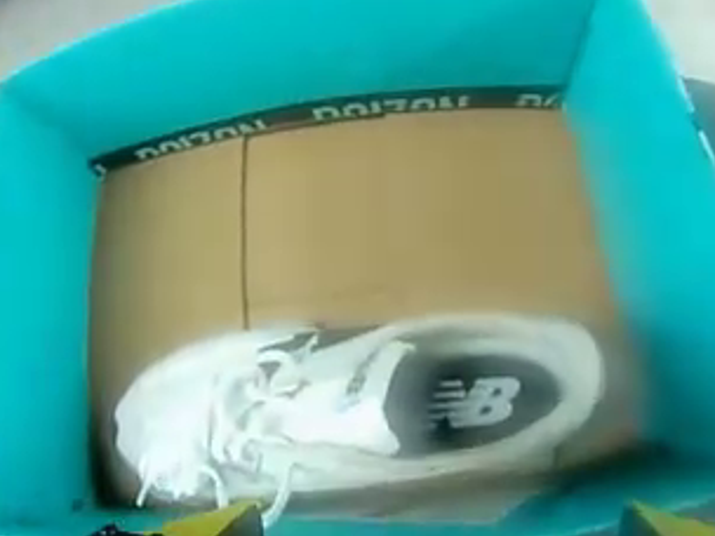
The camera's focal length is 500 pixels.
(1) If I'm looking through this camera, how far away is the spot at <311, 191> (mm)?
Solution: ~361 millimetres.
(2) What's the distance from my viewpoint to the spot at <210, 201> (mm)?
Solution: ~371 millimetres.
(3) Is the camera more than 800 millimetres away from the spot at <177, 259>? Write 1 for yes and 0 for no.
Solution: 0
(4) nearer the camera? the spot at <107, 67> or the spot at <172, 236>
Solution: The spot at <107, 67>.
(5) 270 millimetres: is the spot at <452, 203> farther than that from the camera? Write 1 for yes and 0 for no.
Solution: 1
